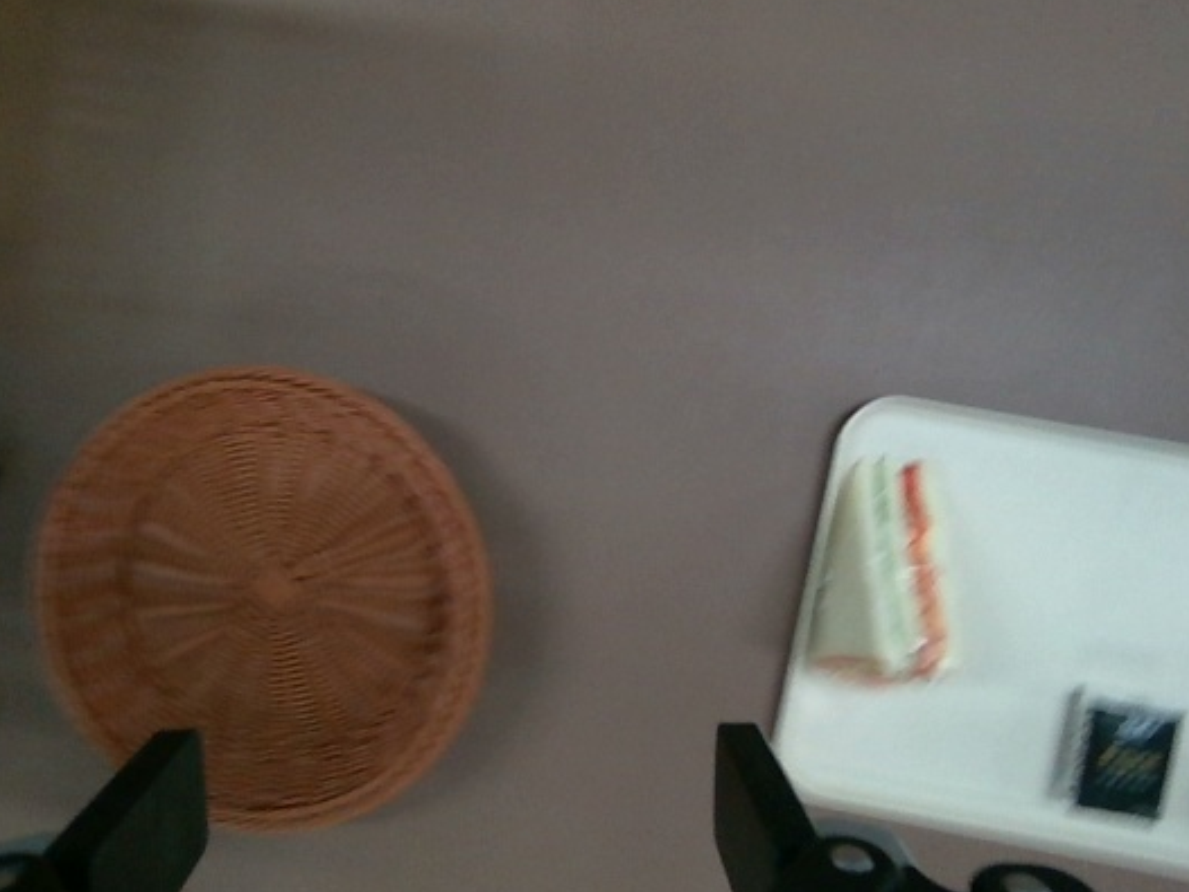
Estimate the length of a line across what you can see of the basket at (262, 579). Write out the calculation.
True size ≈ 28.8 cm
Opposite edges: (68, 473), (466, 714)
Apparent size = √((466 − 68)² + (714 − 473)²) = 465 px
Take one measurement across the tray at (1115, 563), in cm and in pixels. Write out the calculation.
True size ≈ 27.4 cm
Opposite edges: (1024, 846), (1106, 434)
Apparent size = √((1106 − 1024)² + (846 − 434)²) = 420 px
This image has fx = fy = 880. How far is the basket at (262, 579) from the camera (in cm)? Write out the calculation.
Depth = focal length × true size ÷ apparent size = 880 × 28.8 ÷ 465 = 54.5 cm
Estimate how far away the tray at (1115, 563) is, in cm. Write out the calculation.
Depth = focal length × true size ÷ apparent size = 880 × 27.4 ÷ 420 = 57.4 cm
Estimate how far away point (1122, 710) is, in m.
0.553
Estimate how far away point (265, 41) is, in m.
0.572
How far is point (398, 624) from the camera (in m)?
0.578
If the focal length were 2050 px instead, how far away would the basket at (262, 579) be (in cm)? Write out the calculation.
Depth = focal length × true size ÷ apparent size = 2050 × 28.8 ÷ 465 = 127.0 cm
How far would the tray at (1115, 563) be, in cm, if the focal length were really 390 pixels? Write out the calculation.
Depth = focal length × true size ÷ apparent size = 390 × 27.4 ÷ 420 = 25.4 cm
